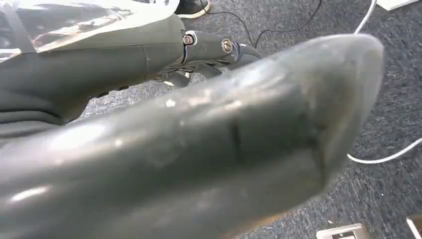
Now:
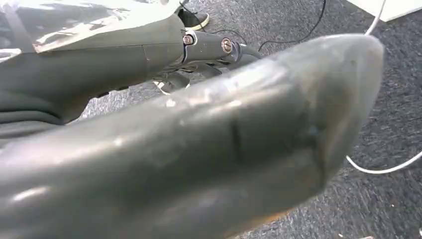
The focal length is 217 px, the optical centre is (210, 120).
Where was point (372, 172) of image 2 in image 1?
[364, 162]
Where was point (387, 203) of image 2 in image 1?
[377, 192]
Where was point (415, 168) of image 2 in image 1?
[407, 159]
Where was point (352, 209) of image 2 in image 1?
[343, 197]
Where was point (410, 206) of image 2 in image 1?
[400, 195]
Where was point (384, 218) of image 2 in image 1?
[373, 206]
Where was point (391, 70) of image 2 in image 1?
[391, 60]
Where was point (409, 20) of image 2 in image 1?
[412, 9]
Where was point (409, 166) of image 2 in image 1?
[401, 157]
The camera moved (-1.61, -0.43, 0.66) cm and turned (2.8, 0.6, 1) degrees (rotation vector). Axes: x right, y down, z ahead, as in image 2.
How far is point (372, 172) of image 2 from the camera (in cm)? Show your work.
Same point in image 1: (364, 162)
Lens distortion: small
Corrected for the turn = (364, 162) rotated by (-2.8, -0.6, -1) degrees = (363, 170)
Disparity in x = 363 − 372 = -9 px, too small to triangulate
Depth by eye ≈ 51.9 cm
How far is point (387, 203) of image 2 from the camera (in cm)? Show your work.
Same point in image 1: (377, 192)
Lens distortion: small
Corrected for the turn = (377, 192) rotated by (-2.8, -0.6, -1) degrees = (378, 200)
Disparity in x = 378 − 387 = -9 px, too small to triangulate
Depth by eye ≈ 48.7 cm
